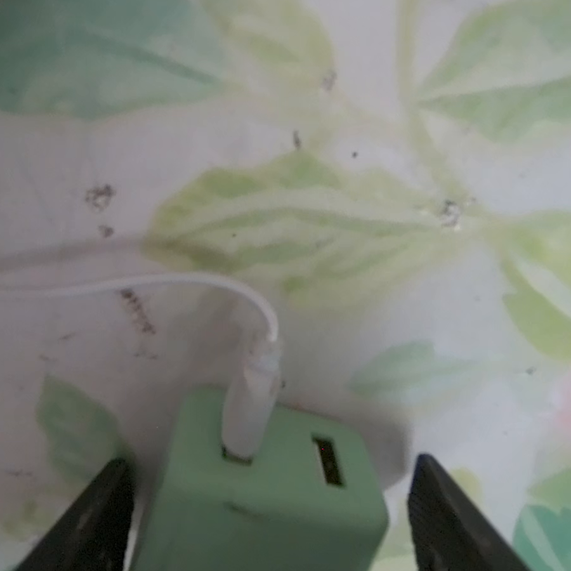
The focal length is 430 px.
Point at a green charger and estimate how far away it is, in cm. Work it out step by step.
Pixel: (260, 520)
Edges: (150, 505), (370, 565)
Size in pixels = √((370 - 150)² + (565 - 505)²) = 228 px
Real size ≈ 3.9 cm
Depth = focal length · real size / size in pixels = 430 · 3.9 / 228 = 7.4 cm
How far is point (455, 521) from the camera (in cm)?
7.5
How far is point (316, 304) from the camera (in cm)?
8.5
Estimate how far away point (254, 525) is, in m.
0.068
